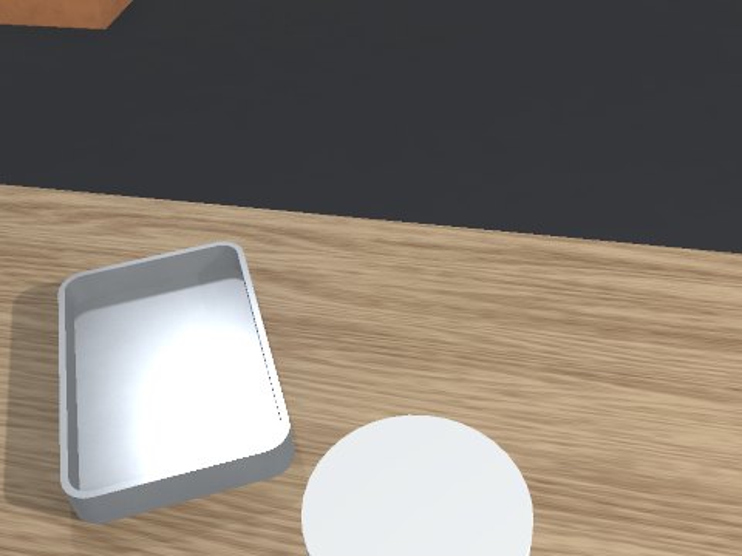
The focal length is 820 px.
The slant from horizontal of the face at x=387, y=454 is 0°.
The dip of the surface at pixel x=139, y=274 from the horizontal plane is 90°.
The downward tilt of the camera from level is 43°.
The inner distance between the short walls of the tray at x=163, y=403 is 110mm.
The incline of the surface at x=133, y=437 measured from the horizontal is 0°.
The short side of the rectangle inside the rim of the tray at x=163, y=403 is 73mm.
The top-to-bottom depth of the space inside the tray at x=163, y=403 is 13mm.
